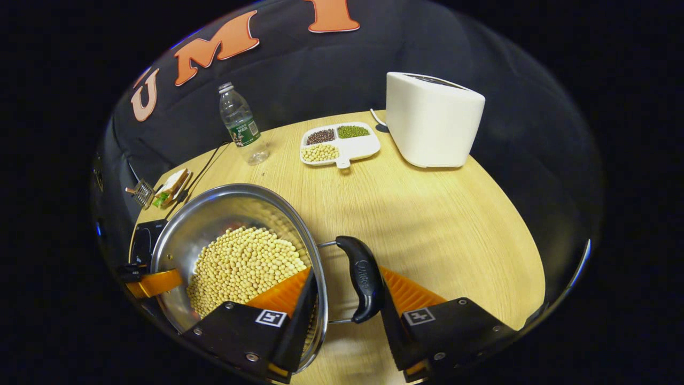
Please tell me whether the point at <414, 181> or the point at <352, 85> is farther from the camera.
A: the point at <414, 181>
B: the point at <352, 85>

B: the point at <352, 85>

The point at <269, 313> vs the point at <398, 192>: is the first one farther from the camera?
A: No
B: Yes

A: No

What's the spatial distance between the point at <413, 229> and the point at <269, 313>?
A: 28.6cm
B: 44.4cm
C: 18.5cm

C: 18.5cm

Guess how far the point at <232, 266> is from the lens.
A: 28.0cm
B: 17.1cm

B: 17.1cm

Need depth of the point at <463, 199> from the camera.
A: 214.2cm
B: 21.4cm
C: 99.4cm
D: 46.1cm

B: 21.4cm

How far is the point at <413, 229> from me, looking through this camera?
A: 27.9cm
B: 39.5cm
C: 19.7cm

C: 19.7cm

